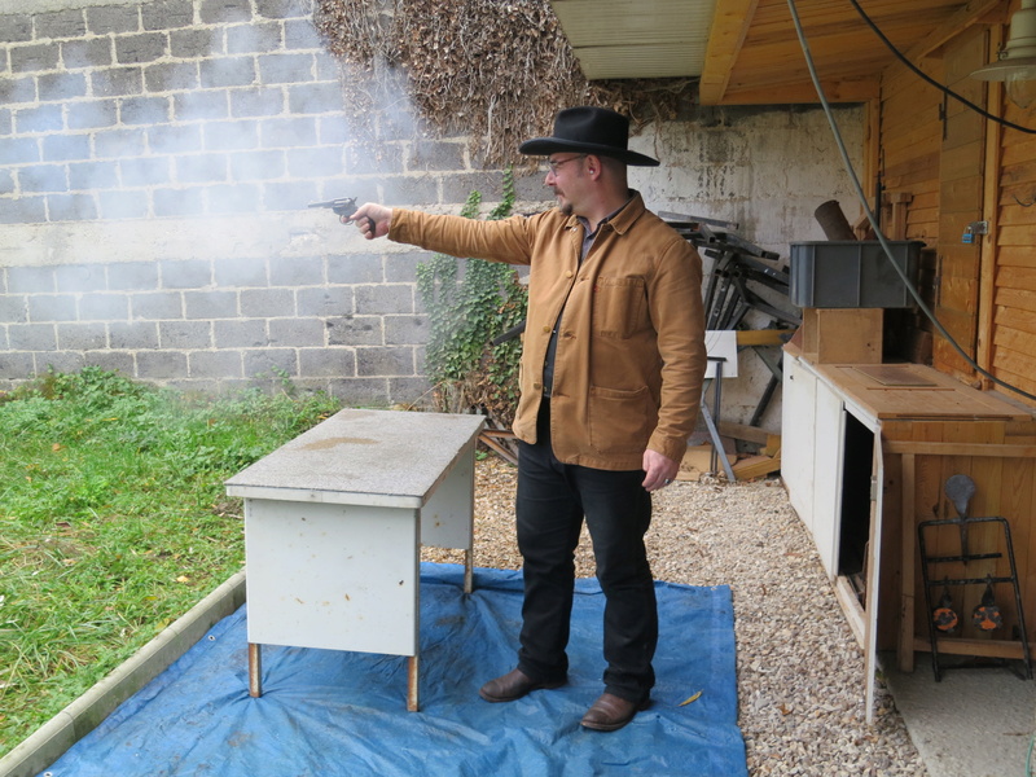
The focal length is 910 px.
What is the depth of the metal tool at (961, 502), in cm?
343.0
